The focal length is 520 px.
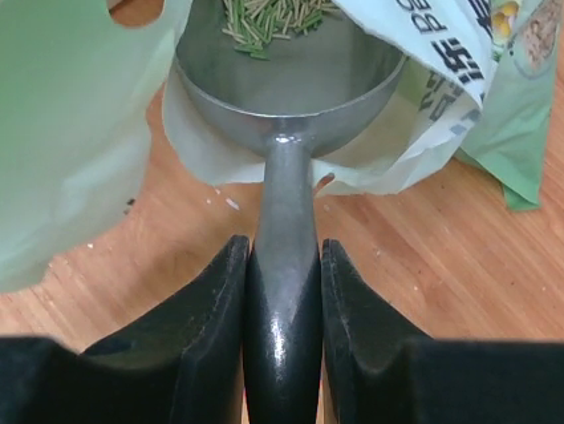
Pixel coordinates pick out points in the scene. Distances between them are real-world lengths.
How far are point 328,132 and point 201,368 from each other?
0.114m

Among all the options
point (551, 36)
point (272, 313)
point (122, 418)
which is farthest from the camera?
point (551, 36)

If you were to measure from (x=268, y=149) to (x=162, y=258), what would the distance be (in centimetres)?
13.8

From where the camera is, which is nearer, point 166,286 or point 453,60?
point 453,60

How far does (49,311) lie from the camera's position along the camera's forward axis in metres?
0.273

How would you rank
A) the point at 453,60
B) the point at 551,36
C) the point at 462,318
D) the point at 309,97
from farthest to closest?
the point at 462,318, the point at 551,36, the point at 309,97, the point at 453,60

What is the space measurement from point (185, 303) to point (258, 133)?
8.8cm

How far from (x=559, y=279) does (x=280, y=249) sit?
25.0 centimetres

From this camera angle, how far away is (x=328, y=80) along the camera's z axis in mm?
212

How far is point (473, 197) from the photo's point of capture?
31.5cm

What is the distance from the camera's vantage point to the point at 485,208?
1.031 feet

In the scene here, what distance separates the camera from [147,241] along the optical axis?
28.6 cm

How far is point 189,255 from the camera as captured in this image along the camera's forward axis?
28.7cm

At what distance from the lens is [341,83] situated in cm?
21.1

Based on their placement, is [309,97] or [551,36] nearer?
[309,97]

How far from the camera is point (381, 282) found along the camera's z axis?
0.297 m

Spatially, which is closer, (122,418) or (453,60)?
(122,418)

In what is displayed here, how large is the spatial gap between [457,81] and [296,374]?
9.1cm

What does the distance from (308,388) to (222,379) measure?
0.025 meters

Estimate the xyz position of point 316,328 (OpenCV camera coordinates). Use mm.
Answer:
(8, 27, 120)

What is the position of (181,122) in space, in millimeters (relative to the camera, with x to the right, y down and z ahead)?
(-35, -31, 182)

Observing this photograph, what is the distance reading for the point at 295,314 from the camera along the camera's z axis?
0.119 meters

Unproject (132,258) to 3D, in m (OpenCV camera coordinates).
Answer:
(-0.080, 0.025, 0.284)
